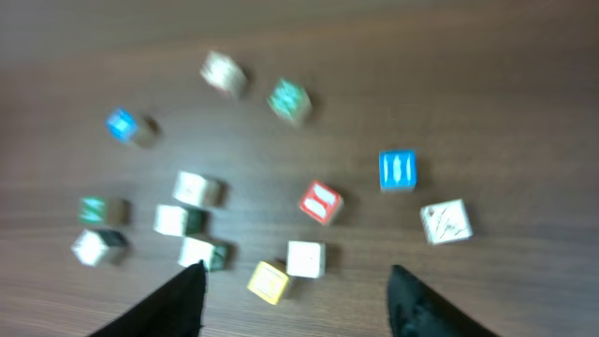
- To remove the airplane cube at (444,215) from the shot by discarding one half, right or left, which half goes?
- right
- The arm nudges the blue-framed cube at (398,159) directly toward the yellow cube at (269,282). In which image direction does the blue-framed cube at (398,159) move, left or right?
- left
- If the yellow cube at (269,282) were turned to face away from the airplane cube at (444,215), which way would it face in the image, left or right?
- left
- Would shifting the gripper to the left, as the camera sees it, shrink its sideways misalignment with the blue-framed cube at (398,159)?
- no
